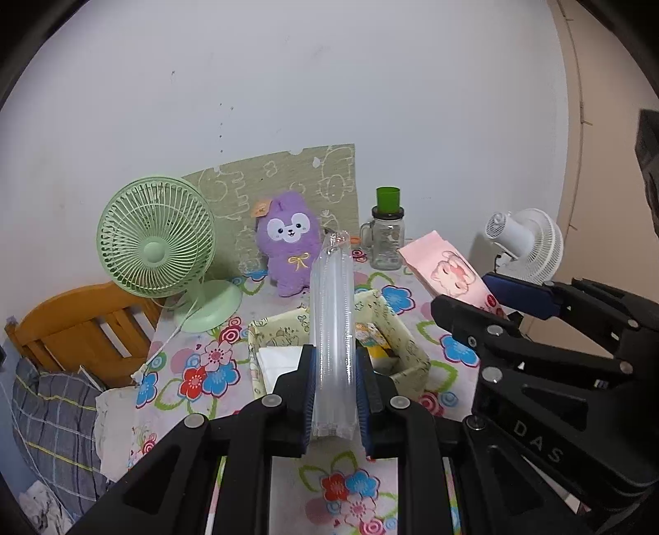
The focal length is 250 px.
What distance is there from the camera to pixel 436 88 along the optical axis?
48.2 centimetres

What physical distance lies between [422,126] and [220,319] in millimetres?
688

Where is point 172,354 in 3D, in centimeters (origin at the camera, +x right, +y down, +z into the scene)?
(-32.2, 13.4, 42.6)

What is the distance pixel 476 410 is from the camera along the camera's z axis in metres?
0.07

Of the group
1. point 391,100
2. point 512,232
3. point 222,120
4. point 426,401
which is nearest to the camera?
point 426,401

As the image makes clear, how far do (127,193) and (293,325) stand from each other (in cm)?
32.7

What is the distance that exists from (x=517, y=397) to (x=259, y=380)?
26.4cm

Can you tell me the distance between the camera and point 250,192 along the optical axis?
536 millimetres

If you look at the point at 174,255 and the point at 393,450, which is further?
the point at 174,255

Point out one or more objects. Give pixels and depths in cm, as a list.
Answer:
- green cup (388,199): 50.3 cm
- purple plush toy (288,243): 51.4 cm
- green desk fan (158,251): 32.0 cm
- fabric storage box (412,350): 29.1 cm

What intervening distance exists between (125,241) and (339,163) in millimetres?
485

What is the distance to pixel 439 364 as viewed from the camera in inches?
14.40

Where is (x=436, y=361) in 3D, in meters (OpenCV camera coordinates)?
(0.168, 0.118, 0.372)

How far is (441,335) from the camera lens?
41.4 centimetres

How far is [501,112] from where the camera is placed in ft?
1.79

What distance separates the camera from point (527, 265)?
62.0 cm

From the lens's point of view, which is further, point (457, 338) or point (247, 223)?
point (247, 223)

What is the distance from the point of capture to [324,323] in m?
0.13
